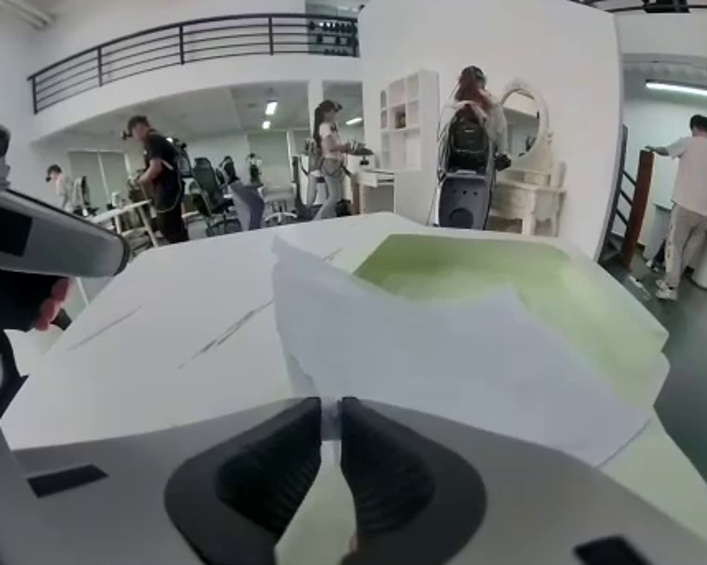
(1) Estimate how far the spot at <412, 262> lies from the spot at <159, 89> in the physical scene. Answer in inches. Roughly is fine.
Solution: Looks like 196 inches.
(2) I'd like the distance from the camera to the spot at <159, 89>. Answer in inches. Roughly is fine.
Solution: 106 inches from the camera.
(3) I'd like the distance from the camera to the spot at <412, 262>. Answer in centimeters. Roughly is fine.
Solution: Somewhere near 36 centimeters.
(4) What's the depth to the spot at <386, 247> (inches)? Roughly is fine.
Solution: Around 14 inches.
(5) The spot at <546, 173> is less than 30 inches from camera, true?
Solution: no
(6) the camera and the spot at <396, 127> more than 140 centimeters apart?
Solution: yes
